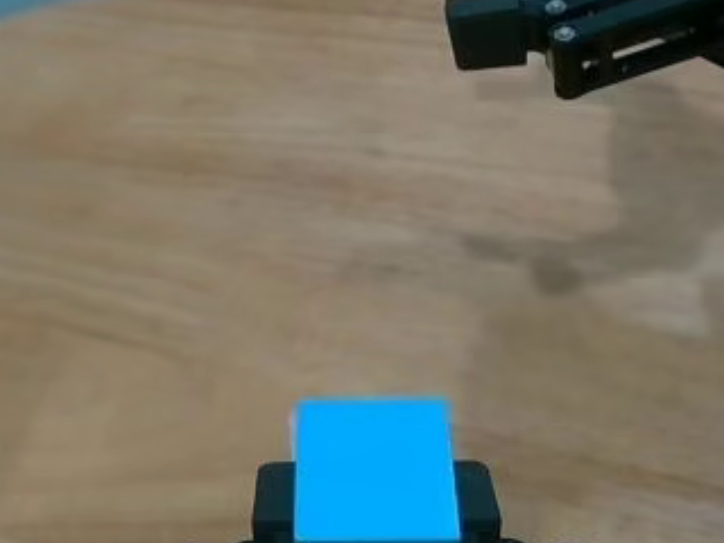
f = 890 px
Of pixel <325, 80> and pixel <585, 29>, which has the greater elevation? Pixel <585, 29>.
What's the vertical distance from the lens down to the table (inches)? 10.2 inches.
